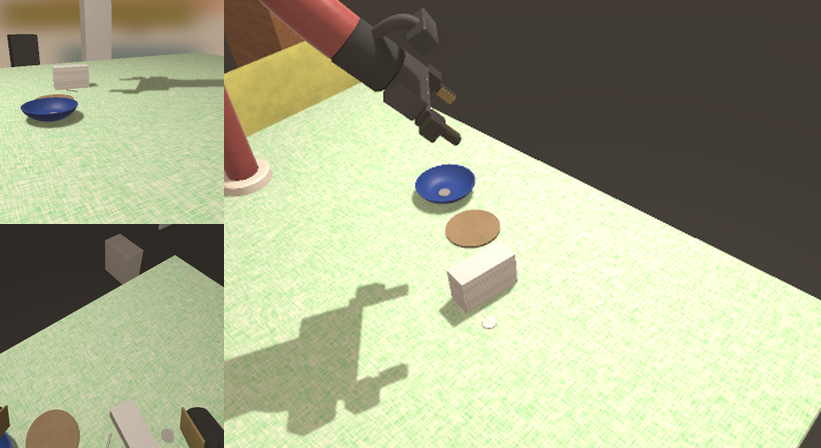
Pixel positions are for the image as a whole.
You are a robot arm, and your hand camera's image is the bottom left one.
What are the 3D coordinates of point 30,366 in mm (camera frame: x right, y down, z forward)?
(-166, 61, 379)

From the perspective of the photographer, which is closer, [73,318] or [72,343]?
[72,343]

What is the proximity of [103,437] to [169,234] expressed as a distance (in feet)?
7.688

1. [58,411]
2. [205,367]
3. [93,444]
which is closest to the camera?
[93,444]

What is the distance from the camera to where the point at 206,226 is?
2.245 m

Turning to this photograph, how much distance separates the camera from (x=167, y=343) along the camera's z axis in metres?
0.413

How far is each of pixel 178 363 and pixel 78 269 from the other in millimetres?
1630

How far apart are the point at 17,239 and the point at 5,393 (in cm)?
220.1

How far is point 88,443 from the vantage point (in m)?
0.310

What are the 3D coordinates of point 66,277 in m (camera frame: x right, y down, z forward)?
(-0.419, -0.544, 1.737)

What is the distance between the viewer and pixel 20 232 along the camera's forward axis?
2092 millimetres

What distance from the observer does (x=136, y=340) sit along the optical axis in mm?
416

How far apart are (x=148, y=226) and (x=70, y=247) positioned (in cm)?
97.6

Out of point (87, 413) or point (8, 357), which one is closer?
point (87, 413)

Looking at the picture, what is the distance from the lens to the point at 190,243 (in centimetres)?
206.0

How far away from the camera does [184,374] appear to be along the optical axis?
1.236ft

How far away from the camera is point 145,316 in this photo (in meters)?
0.450

